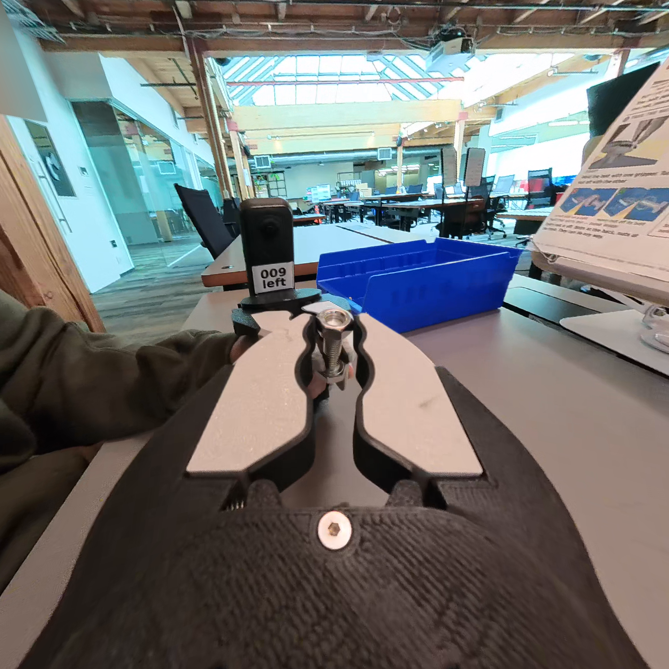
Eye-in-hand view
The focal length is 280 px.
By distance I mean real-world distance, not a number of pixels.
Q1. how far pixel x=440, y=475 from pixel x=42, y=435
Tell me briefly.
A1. Close to 38.6cm.

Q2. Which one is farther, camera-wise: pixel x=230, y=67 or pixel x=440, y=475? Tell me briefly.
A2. pixel x=230, y=67

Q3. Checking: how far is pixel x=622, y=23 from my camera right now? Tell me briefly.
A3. I'd estimate 453.2cm.

